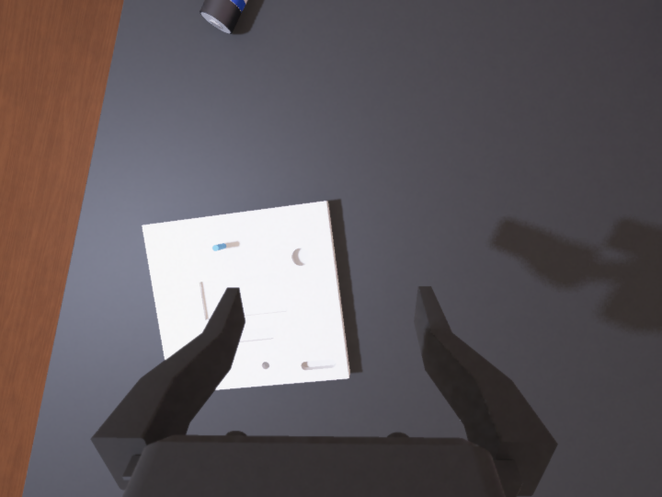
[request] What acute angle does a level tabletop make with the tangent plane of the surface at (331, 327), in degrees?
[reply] 0°
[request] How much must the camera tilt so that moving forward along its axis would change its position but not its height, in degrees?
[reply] 83°
